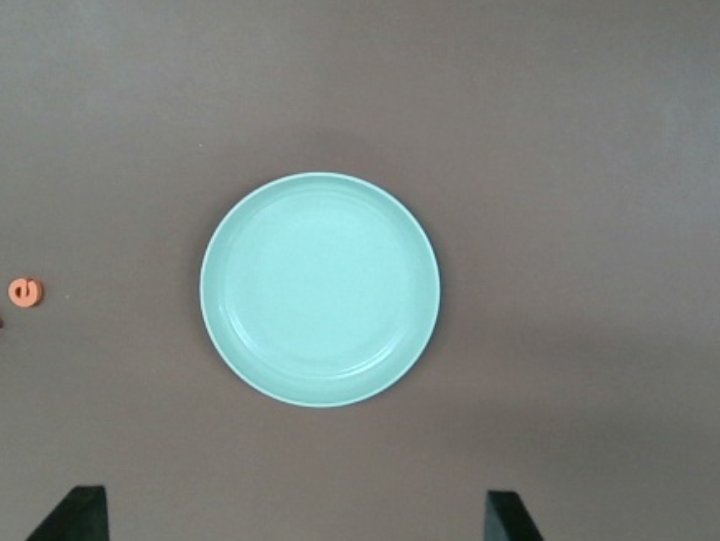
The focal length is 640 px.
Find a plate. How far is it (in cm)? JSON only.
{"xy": [319, 276], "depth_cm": 55.0}
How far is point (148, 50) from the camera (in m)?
0.53
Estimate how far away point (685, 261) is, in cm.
54.8
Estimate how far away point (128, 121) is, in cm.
53.8
